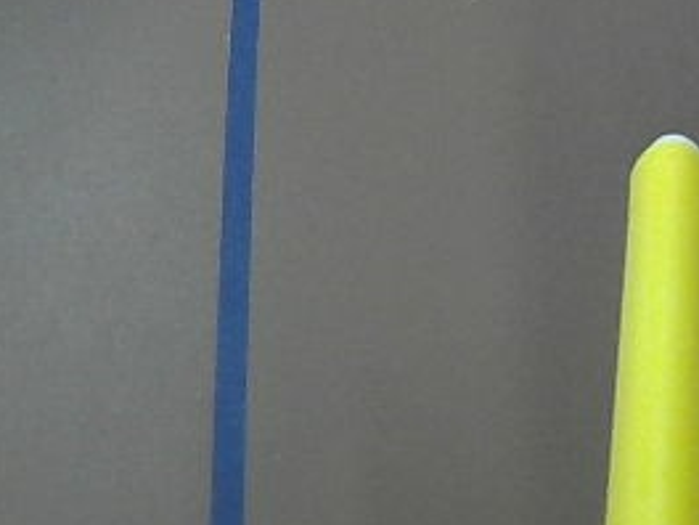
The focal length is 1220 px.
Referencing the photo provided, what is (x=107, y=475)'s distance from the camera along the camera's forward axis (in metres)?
0.332

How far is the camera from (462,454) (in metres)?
0.273

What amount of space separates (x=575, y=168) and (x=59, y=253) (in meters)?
0.165

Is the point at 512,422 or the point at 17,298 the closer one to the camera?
the point at 512,422

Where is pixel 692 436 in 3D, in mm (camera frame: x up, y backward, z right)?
(-25, -170, 49)

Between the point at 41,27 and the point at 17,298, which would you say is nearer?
the point at 17,298

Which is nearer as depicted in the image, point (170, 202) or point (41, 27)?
point (170, 202)

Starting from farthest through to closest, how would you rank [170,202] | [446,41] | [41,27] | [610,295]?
[41,27] > [170,202] > [446,41] > [610,295]

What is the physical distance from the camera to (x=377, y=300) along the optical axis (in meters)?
0.301

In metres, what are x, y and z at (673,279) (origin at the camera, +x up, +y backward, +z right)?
(-0.003, -0.187, 0.051)

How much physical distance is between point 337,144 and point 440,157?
33mm

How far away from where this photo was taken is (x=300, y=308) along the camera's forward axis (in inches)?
12.36

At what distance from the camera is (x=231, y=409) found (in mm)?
315

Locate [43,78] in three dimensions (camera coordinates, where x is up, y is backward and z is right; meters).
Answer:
(0.059, -0.405, -0.096)

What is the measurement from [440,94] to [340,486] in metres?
0.101

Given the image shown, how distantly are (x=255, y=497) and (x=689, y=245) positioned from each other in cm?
14.7

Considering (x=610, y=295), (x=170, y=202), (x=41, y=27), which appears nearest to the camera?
(x=610, y=295)

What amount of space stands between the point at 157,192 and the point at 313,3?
69 millimetres

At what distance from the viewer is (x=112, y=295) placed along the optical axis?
0.354 m

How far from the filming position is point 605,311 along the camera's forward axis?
0.264 m

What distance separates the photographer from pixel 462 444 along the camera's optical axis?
27.4 cm

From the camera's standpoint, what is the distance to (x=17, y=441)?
35.5 cm

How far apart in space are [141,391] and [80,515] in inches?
1.38
